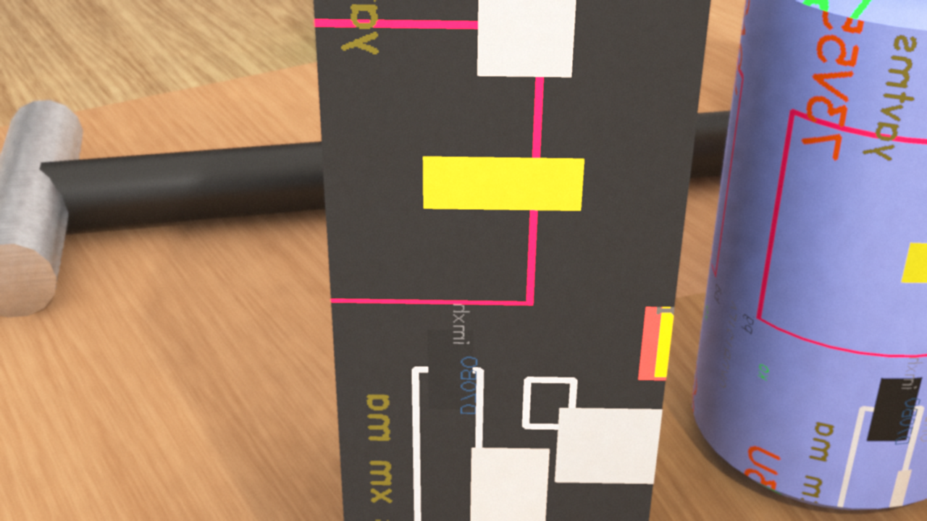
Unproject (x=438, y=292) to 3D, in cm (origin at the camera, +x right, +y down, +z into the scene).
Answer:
(-0.4, 0.6, 20.5)

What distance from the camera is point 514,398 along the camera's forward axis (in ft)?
0.712

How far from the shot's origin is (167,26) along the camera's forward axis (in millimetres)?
2317

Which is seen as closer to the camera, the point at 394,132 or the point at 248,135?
the point at 394,132

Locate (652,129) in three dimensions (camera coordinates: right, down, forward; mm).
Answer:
(30, -21, 189)

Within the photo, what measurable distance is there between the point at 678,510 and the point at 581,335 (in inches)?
4.38

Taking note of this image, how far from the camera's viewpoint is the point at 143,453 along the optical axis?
0.321 metres

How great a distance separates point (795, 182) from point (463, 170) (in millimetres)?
100

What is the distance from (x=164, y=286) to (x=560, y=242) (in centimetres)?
22.4

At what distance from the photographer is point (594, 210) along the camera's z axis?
0.197 metres

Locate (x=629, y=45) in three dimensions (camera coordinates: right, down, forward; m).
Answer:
(0.025, -0.033, 0.182)

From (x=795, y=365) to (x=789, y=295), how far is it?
0.018 meters

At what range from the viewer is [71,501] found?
0.305 metres

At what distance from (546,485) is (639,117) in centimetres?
7.7

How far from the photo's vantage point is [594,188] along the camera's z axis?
194 millimetres

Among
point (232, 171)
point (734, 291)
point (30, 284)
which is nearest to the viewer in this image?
point (734, 291)

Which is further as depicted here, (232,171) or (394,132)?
(232,171)

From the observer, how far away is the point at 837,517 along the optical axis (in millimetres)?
301

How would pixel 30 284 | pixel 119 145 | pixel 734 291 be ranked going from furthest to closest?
pixel 119 145 → pixel 30 284 → pixel 734 291

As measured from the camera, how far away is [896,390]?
0.277 meters

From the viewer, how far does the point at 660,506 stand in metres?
0.304

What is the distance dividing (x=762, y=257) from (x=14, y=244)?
223 millimetres

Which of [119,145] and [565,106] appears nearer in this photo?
[565,106]
